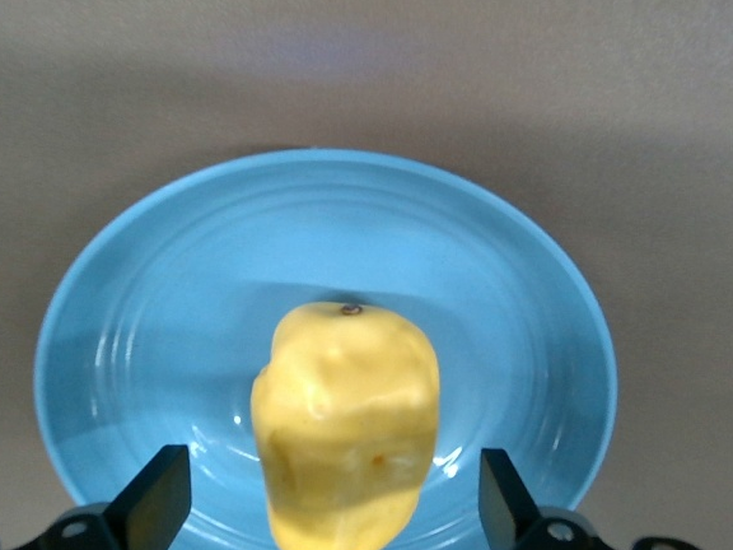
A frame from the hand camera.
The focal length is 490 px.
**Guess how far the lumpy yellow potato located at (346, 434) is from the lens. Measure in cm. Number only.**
13.3

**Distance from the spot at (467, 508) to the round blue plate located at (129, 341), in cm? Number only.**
14.7

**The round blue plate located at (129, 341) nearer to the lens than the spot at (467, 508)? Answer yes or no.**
Yes.

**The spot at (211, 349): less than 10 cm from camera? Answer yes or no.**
No.

